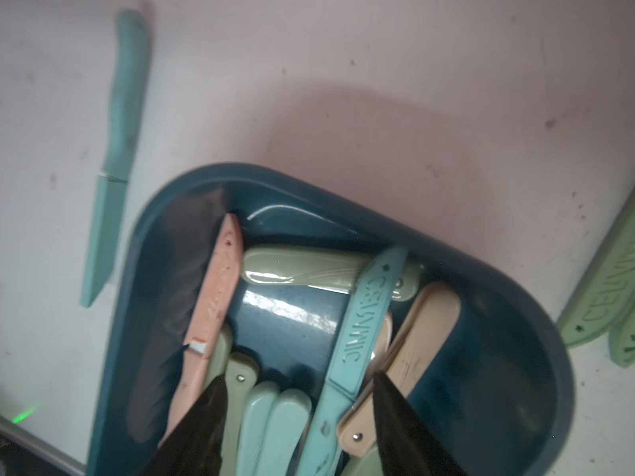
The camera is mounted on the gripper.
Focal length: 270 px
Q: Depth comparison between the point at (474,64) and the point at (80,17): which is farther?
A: the point at (80,17)
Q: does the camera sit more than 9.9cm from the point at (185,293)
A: yes
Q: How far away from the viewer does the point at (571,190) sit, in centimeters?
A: 14cm
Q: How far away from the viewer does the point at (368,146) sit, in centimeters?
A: 15cm
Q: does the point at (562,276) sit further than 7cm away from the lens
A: yes
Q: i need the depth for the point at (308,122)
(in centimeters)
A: 15cm
